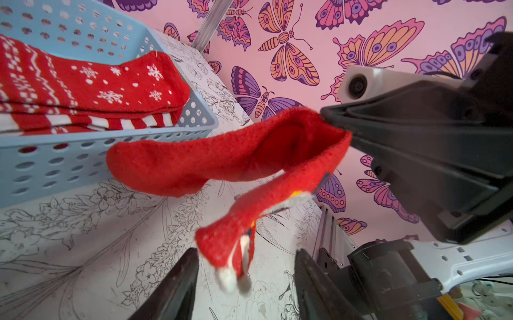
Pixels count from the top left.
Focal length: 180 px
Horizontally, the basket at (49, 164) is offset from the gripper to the left.
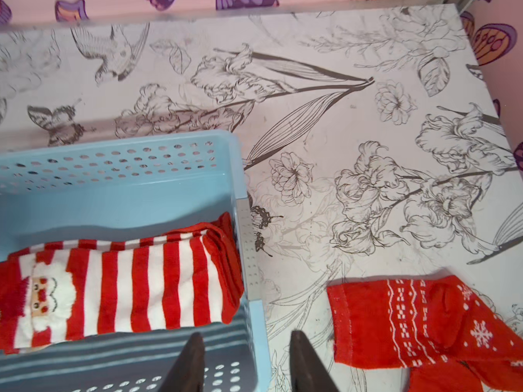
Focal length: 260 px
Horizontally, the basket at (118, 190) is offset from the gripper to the left.
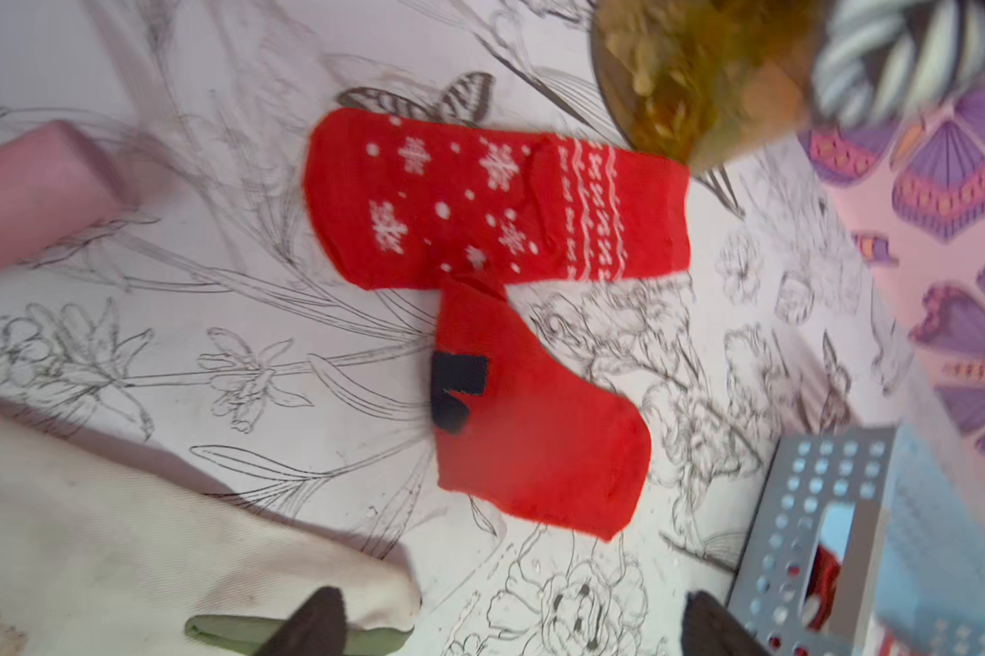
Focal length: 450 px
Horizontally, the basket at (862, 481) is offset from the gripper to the right.
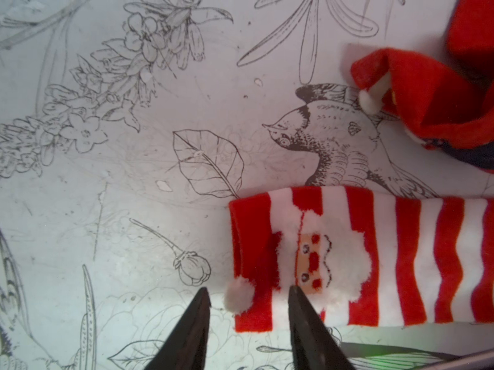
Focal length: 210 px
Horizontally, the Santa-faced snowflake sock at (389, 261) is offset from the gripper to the right.
